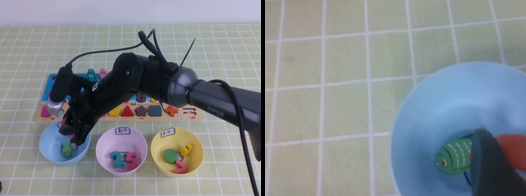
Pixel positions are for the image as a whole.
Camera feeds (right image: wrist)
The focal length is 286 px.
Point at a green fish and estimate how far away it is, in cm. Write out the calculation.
Position in the image: (455, 155)
Opposite edges: (451, 173), (454, 140)
Size in the image = √((454 - 451)² + (173 - 140)²) = 33 px
Real size ≈ 2.4 cm
Depth = focal length · real size / size in the image = 286 · 2.4 / 33 = 20.8 cm
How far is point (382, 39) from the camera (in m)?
0.266
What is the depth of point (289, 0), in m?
0.286
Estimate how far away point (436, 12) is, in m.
0.276
